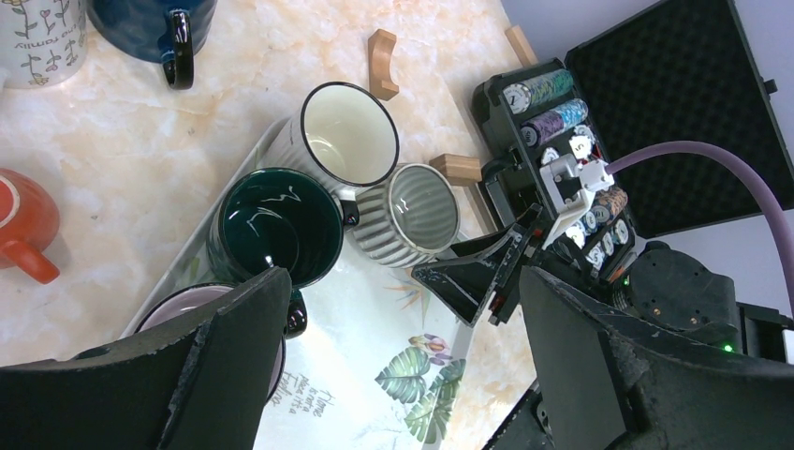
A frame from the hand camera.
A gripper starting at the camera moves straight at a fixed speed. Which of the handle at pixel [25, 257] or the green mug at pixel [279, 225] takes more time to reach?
the green mug

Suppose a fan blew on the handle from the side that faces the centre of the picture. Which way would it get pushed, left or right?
left

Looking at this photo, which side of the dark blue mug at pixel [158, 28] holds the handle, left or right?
left

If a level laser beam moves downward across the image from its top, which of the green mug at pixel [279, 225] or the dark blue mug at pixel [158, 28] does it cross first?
the dark blue mug

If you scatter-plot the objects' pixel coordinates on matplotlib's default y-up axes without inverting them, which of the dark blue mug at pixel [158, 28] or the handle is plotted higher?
the handle

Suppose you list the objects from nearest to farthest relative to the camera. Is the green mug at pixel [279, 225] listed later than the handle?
yes

